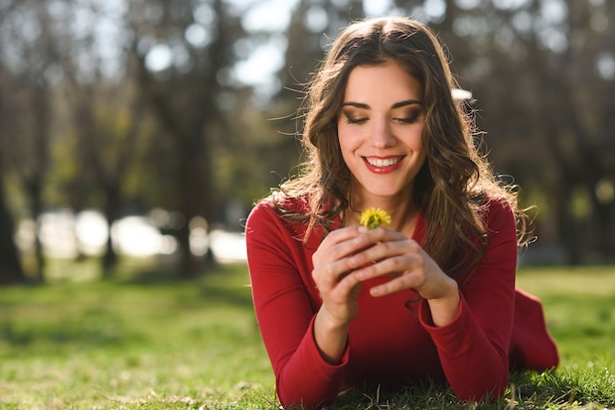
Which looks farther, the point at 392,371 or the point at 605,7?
the point at 605,7

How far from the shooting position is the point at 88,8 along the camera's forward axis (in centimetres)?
2143

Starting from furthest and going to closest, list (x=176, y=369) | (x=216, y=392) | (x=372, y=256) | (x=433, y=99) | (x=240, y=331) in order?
(x=240, y=331), (x=176, y=369), (x=216, y=392), (x=433, y=99), (x=372, y=256)

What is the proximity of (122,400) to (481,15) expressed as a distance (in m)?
22.6

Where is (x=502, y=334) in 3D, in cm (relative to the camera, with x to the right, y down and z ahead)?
(80, 53, 315)

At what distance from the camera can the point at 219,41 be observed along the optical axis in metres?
24.4

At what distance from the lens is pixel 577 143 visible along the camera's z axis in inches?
1039

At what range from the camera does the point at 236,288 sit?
19.6 m

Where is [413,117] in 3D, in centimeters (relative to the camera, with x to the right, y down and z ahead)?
(43, -35, 310)

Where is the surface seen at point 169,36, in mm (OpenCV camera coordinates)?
(-4299, -5258, 23974)

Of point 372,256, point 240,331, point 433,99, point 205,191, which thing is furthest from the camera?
point 205,191

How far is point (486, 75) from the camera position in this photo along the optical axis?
27.1 metres

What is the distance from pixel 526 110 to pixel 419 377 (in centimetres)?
2540

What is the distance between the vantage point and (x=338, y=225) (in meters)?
3.39

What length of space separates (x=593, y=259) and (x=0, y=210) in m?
21.2

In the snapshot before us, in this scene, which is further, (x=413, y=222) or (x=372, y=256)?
(x=413, y=222)

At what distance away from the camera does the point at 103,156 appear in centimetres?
3211

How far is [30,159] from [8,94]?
554cm

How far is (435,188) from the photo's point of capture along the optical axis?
3.24 meters

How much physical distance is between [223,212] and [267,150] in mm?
26526

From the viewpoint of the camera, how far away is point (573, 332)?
7320 millimetres

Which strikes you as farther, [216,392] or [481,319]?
[216,392]

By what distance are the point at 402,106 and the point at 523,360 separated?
193cm
